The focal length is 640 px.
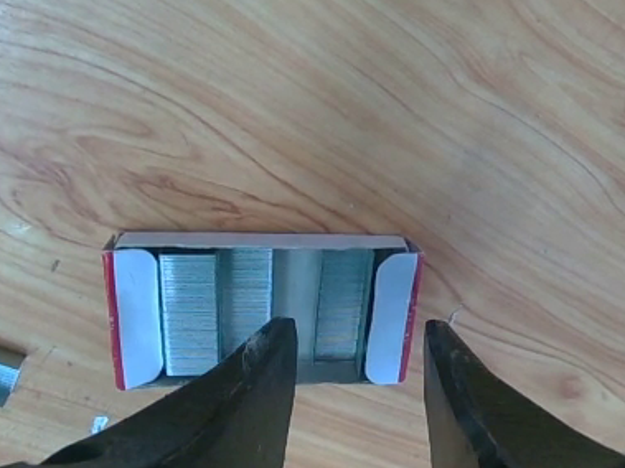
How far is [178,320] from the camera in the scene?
151mm

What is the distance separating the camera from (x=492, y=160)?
15.1 cm

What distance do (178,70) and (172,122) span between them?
1.1 centimetres

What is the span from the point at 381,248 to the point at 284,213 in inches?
0.96

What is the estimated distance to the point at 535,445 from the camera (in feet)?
0.241

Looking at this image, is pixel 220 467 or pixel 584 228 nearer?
pixel 220 467

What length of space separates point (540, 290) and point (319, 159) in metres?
0.071

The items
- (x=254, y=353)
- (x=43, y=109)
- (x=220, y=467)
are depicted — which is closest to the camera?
(x=220, y=467)

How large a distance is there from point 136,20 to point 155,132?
23 millimetres

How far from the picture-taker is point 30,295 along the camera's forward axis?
159mm

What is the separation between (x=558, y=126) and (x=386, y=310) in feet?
0.198

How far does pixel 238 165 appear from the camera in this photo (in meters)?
0.148

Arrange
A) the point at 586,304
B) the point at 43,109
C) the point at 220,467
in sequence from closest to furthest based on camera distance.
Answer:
1. the point at 220,467
2. the point at 43,109
3. the point at 586,304

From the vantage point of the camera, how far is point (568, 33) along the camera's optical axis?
139 mm

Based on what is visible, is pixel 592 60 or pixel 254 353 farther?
pixel 592 60

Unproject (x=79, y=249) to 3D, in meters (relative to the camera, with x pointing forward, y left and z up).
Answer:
(0.155, 0.053, -0.004)

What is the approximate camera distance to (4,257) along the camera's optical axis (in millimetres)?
154

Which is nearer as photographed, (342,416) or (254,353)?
(254,353)

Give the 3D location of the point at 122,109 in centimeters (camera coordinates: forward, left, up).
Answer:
(14.2, 4.0, 2.6)

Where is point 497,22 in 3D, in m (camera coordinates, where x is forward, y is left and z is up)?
(0.138, -0.040, 0.046)

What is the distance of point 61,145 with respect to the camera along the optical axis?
144 millimetres

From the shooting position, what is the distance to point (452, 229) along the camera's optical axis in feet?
0.519
